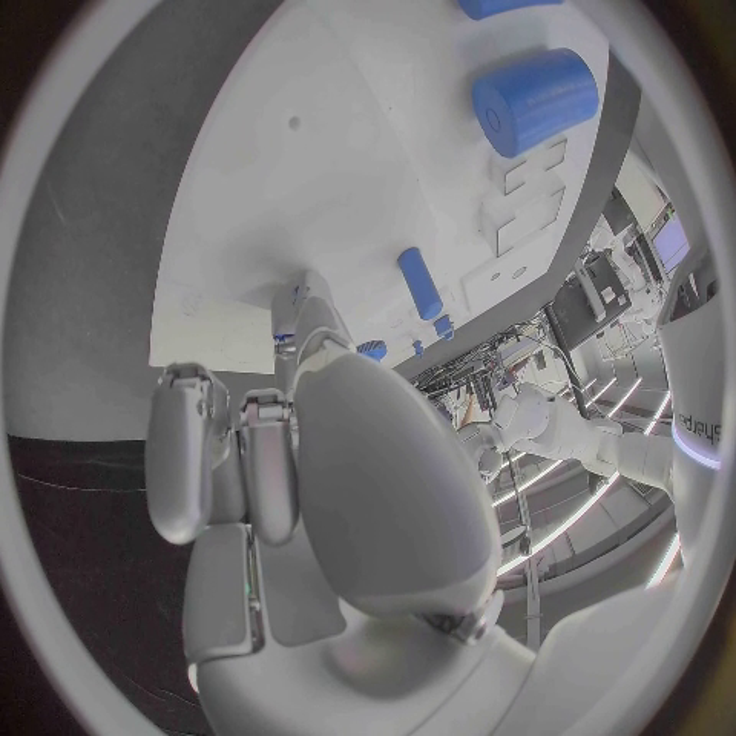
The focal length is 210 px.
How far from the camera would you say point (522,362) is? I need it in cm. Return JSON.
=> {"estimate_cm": 87.5}
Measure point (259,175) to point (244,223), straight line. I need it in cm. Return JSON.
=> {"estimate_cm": 2.1}
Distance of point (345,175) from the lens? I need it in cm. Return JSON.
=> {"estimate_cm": 8.0}
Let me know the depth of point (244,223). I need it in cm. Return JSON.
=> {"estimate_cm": 7.8}
